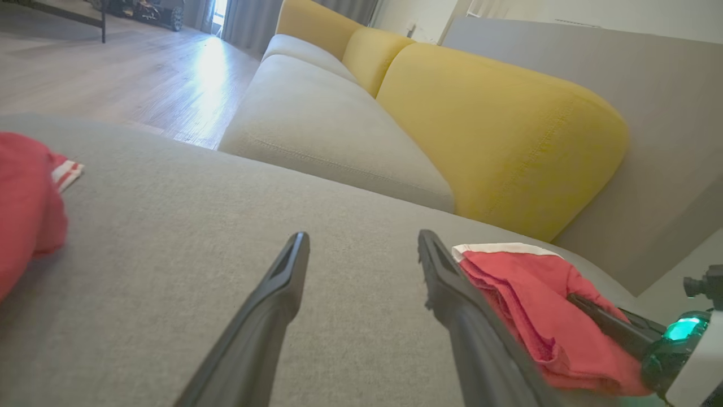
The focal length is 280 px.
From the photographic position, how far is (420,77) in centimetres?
112.6

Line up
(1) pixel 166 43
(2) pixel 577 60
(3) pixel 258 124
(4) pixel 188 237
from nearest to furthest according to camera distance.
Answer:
(4) pixel 188 237, (3) pixel 258 124, (2) pixel 577 60, (1) pixel 166 43

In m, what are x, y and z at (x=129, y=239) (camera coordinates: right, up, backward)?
(-0.165, -0.017, -0.190)

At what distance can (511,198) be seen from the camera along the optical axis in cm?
66.8

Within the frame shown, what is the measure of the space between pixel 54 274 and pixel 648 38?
1.205m

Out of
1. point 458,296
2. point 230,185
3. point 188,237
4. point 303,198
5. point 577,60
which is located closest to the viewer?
point 458,296

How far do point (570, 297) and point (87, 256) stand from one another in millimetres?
424

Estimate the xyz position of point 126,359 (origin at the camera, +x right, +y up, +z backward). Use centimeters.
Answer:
(-12.1, -7.4, -13.6)

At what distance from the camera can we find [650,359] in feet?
0.722

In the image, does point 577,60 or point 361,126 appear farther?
point 577,60

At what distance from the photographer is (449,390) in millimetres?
194

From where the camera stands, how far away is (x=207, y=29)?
9.466 ft

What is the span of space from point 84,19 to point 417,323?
232.3cm

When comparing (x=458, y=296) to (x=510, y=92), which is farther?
(x=510, y=92)

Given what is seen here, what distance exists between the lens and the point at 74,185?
8.36 inches

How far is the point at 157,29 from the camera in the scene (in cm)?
224.1

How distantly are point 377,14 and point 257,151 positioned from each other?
318.9 cm

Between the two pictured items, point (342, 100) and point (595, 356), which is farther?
point (342, 100)

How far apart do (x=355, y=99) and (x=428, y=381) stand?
3.329ft

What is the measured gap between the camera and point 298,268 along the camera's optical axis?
0.087 metres

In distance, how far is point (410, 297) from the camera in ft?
0.826

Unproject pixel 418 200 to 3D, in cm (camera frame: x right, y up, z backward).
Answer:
(13.3, 3.6, -65.3)

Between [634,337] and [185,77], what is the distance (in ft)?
6.730
